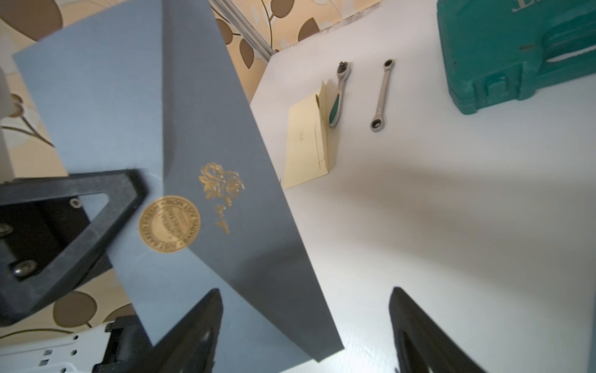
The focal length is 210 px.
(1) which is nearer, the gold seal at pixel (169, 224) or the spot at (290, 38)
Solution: the gold seal at pixel (169, 224)
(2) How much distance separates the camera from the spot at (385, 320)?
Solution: around 24.2 centimeters
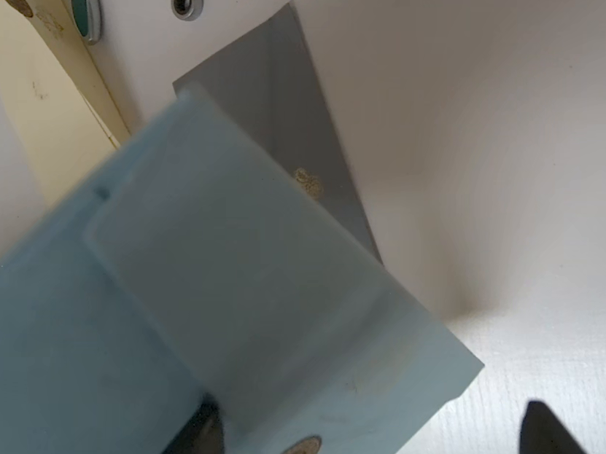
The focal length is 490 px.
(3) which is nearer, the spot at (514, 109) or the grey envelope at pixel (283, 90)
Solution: the spot at (514, 109)
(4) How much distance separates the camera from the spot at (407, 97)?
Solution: around 26.7 centimeters
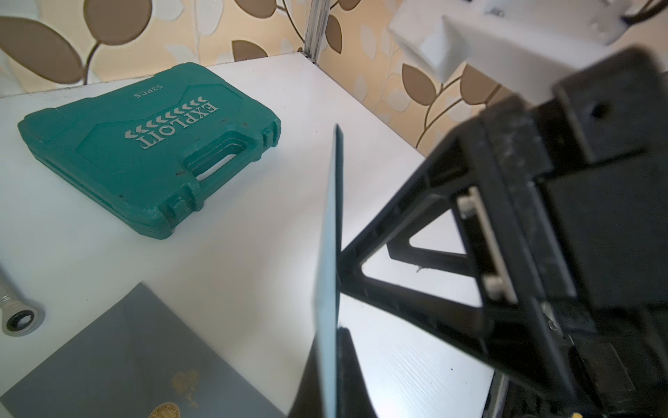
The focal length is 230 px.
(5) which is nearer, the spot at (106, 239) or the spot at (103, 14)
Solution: the spot at (106, 239)
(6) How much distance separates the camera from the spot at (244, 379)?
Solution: around 23.0 centimeters
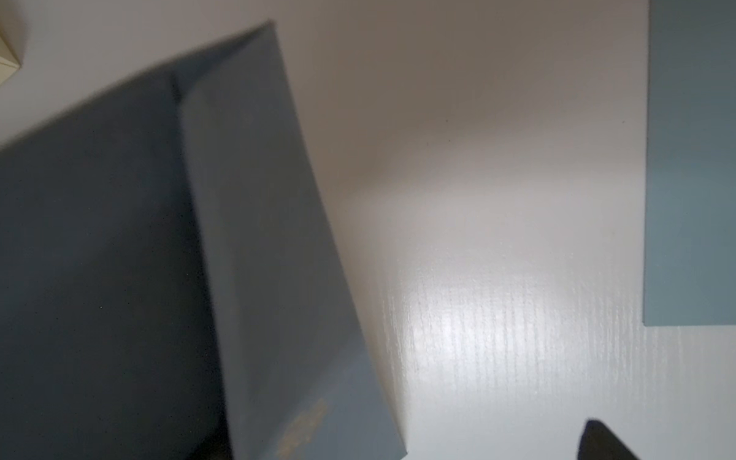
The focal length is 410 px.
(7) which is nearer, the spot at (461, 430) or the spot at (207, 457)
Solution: the spot at (207, 457)
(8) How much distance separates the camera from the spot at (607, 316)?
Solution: around 19.3 centimeters
